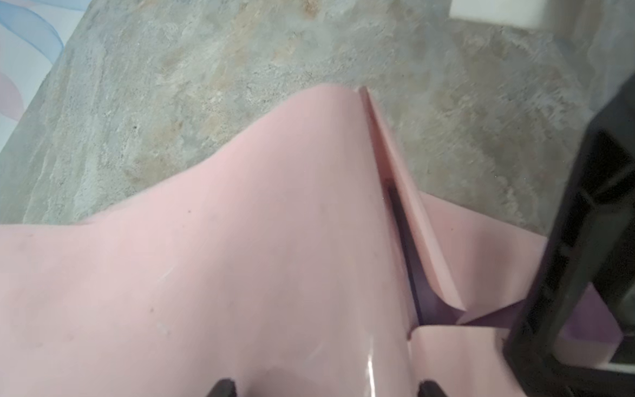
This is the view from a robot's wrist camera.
Question: what is distance between pixel <98, 103> and pixel <338, 8>
(a) 0.23 m
(b) 0.43 m
Answer: (a)

Question: Pixel <208, 73> and pixel <98, 103>: how much farther off is the second one?
(a) 0.04 m
(b) 0.06 m
Answer: (b)

Question: closer to camera: pixel <113, 290> or pixel <338, 8>?
(a) pixel <113, 290>
(b) pixel <338, 8>
Answer: (a)

Question: Can you tell how far pixel <615, 19> is from the camera?
(a) 0.14 m
(b) 0.25 m
(c) 0.08 m
(d) 0.04 m
Answer: (a)

